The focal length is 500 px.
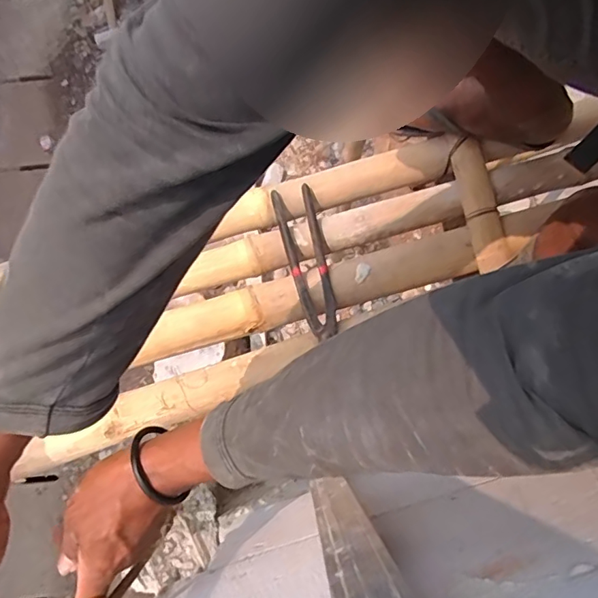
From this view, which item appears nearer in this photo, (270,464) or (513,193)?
(270,464)

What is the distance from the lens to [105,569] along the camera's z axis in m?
0.345

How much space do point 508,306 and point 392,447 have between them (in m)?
0.094

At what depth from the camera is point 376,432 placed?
26.7 centimetres

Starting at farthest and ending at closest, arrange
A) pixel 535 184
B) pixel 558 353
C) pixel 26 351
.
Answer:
pixel 535 184 → pixel 26 351 → pixel 558 353

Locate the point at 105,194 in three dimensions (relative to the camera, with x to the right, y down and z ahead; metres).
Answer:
(-0.089, -0.048, 0.229)

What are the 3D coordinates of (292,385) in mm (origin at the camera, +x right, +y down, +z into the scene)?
(-4, 54, 312)

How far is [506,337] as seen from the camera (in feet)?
0.783

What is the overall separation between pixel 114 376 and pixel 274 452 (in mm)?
107

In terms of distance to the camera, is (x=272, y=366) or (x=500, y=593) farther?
(x=272, y=366)

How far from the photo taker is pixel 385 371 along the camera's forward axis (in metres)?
0.270

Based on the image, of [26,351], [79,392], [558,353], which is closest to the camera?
[558,353]

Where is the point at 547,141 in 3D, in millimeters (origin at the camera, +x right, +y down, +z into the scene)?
(324, -205, 651)

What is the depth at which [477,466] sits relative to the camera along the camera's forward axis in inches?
9.76

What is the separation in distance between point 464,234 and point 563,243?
123 millimetres

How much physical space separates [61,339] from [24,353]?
0.070 feet

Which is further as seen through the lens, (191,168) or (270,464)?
(270,464)

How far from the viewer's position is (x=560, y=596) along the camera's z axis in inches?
9.62

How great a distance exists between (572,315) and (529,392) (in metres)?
0.039

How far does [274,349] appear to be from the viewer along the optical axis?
0.606m

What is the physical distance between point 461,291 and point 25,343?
0.232 meters

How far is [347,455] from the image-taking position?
276mm

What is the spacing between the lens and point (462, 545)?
339mm
